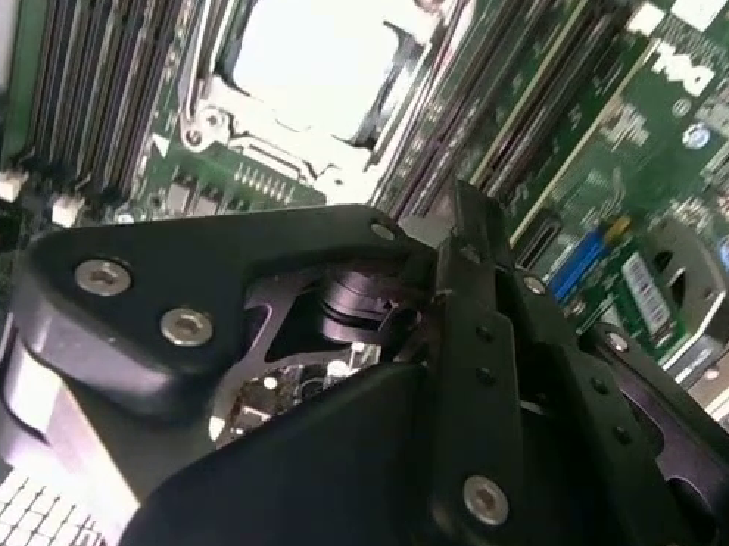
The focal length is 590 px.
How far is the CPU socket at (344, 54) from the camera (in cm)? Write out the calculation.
Physical span: about 7.7 cm
Opposite edges: (199, 19), (441, 79)
Apparent span = sqrt((441 - 199)^2 + (79 - 19)^2) = 249 px
Distance = focal length * physical span / apparent span = 590 * 7.7 / 249 = 18.2 cm
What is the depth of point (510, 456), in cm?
7.3
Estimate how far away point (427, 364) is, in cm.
9.1
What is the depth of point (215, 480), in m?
0.060
